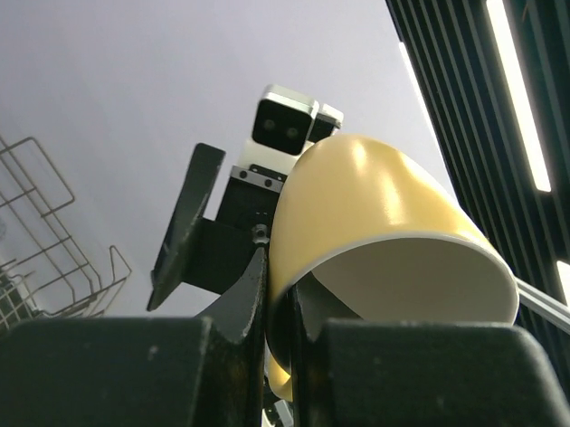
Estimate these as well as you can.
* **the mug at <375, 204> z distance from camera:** 11.6 cm.
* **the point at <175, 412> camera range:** 3.4 cm.
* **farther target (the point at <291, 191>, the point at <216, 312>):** The point at <291, 191>.
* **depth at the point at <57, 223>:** 69.1 cm.
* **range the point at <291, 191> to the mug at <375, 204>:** 4.6 cm.
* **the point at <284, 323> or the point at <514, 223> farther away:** The point at <514, 223>.
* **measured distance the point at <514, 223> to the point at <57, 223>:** 351.5 cm.
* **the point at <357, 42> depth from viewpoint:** 74.9 cm.
